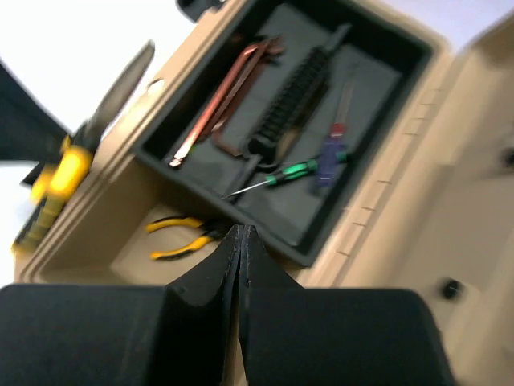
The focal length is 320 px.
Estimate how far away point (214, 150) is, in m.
0.35
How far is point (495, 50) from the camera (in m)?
0.30
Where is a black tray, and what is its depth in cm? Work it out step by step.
Pixel: (293, 217)
Endpoints: (201, 60), (371, 158)
Size in the image = sqrt((371 - 201)^2 + (158 - 60)^2) = 196 px
Actual size: about 19.8 cm
Distance = focal length * actual size / size in the image = 320 * 19.8 / 196 = 32.3 cm
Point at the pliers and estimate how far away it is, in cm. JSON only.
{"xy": [214, 229], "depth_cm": 44.7}
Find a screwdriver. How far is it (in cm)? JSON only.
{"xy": [297, 170], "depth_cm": 33.0}
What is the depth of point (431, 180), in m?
0.28
